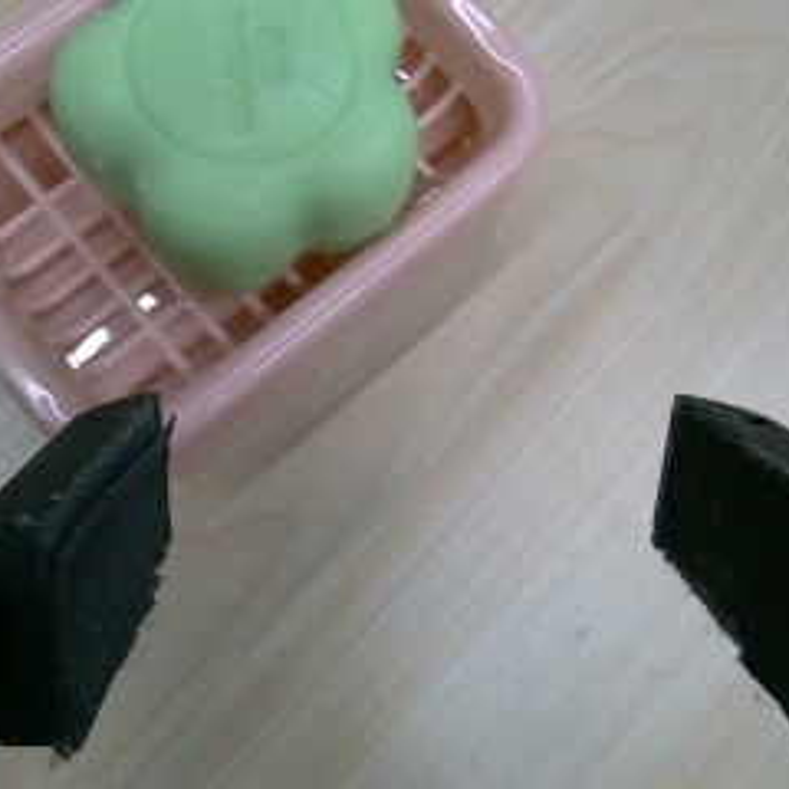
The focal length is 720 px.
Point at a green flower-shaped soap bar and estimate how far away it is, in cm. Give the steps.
Location: (231, 110)
Edge pixels: (67, 144), (415, 144)
Apparent size = 415 - 67 = 348 px
Actual size ≈ 6.0 cm
Depth = focal length × actual size / apparent size = 720 × 6.0 / 348 = 12.4 cm
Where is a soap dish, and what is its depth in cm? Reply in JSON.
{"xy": [44, 277], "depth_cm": 14.6}
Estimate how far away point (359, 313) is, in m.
0.142
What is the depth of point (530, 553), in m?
0.164
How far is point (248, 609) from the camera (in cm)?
15.6
